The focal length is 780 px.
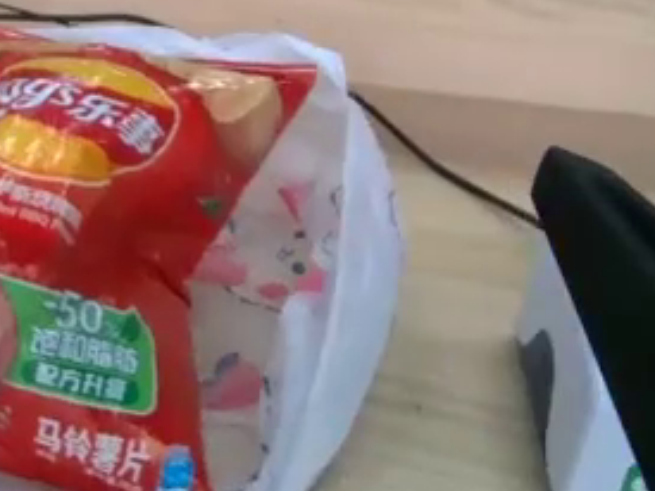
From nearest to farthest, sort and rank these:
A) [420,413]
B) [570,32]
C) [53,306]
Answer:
[53,306] → [420,413] → [570,32]

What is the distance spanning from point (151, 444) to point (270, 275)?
0.491 feet

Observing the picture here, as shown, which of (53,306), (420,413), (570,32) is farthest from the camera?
(570,32)

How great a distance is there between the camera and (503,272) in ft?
1.32

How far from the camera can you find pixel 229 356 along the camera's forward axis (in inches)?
12.60

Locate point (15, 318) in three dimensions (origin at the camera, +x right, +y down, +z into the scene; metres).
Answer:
(-0.093, 0.022, 0.223)

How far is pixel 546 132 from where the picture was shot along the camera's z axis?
1.895 feet

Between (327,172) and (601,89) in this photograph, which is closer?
(327,172)

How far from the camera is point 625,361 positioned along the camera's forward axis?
0.11m

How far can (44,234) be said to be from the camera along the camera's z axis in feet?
0.75

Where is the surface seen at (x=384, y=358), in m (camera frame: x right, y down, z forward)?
(0.022, 0.047, 0.338)

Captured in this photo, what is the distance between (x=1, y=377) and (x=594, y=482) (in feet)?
0.60

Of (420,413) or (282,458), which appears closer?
(282,458)

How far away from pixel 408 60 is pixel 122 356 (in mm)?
445

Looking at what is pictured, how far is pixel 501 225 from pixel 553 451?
18.6 centimetres

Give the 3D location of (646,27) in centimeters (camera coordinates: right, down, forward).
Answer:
(21.8, -15.3, 59.2)

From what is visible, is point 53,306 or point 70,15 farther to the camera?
point 70,15

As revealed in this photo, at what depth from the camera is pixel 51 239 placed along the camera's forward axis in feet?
0.75

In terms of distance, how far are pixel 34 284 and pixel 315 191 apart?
0.19m

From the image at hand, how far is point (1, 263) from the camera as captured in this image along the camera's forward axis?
22.4cm

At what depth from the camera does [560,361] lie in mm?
290

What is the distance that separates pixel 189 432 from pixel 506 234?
249mm

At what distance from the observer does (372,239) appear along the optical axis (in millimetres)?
303
